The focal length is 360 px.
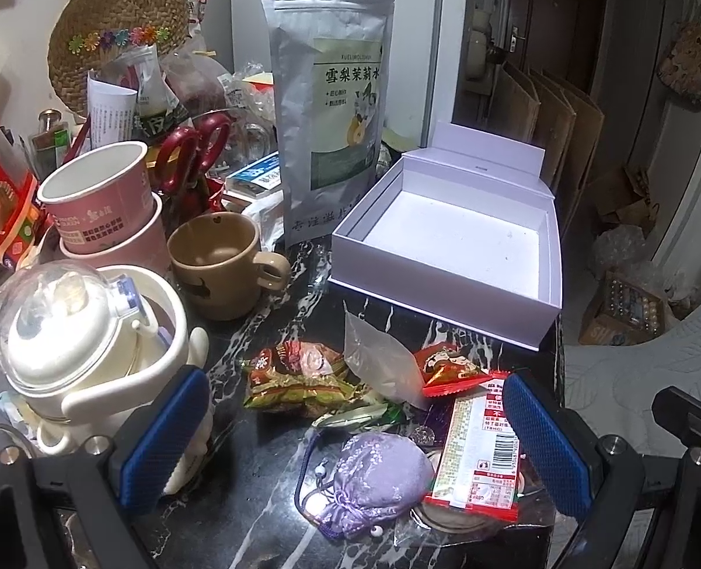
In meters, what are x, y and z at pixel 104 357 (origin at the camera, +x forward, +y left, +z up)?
(0.128, 0.107, -0.033)

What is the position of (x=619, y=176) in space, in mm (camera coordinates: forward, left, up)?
(1502, -1488, 572)

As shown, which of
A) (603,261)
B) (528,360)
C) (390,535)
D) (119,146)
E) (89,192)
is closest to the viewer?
(89,192)

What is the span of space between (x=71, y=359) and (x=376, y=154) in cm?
42.6

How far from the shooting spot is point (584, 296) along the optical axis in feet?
4.58

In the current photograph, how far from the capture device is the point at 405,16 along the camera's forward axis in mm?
518

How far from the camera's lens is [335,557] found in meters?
0.18

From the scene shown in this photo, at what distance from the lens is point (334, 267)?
356mm

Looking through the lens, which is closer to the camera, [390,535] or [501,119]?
[390,535]

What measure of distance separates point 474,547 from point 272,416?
0.591 ft

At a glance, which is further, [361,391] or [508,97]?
[508,97]

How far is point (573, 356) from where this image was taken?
24.09 inches

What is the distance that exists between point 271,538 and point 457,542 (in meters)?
0.12

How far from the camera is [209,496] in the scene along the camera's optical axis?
208 mm

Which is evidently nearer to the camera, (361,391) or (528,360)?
(361,391)

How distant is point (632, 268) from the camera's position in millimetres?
1235

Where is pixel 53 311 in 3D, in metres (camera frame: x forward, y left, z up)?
(0.122, 0.136, -0.015)

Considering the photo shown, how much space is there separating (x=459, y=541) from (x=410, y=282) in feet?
0.73

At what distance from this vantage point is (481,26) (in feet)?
3.40

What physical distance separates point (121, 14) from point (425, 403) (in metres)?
0.59

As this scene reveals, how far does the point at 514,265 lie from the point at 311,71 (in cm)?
31.0

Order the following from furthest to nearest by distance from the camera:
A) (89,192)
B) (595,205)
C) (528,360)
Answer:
(595,205) > (528,360) > (89,192)

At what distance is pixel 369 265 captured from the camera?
0.33 meters
